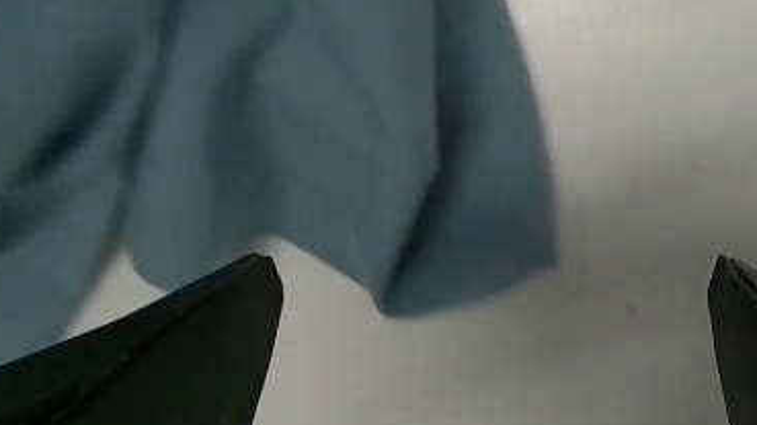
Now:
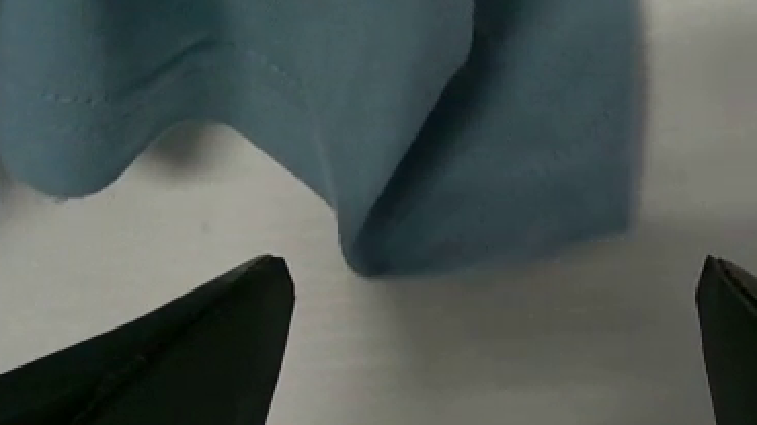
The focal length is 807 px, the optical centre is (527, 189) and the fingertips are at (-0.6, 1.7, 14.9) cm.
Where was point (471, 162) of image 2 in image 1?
[450, 234]
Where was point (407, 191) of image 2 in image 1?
[412, 260]
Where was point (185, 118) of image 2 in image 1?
[259, 238]
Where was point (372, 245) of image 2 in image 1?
[397, 297]
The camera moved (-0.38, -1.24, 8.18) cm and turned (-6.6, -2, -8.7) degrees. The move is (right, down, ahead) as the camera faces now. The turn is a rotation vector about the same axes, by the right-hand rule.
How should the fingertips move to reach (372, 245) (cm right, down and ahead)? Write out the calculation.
In image 1: (397, 297)
Lens distortion: small
Without the rotation = (397, 297) rotated by (6.6, 2, 8.7) degrees = (419, 185)
Parallax in y = 185 - 245 = -60 px
Pixels from centre = 185 - 189 = -4 px
Depth = (focal length * move down - pixels from centre * move ahead) / parallax = (807 * (-1.24) - (-4) * 8.18) / (-60) = (-1000.68 - (-32.72)) / (-60) = -967.96 / (-60) = 16.1 cm
Right of the camera = (x - centre x) * depth / focal length = (372 - 527) * 16.1 / 807 = -3.1 cm
Down from the camera = (y - centre y) * depth / focal length = (245 - 189) * 16.1 / 807 = 1.1 cm
From the fingertips = (right, down, depth) - fingertips = (-3.1, 1.1, 16.1) - (-0.6, 1.7, 14.9) = (-2.5, -0.6, 1.2) cm
Between the fingers? maybe
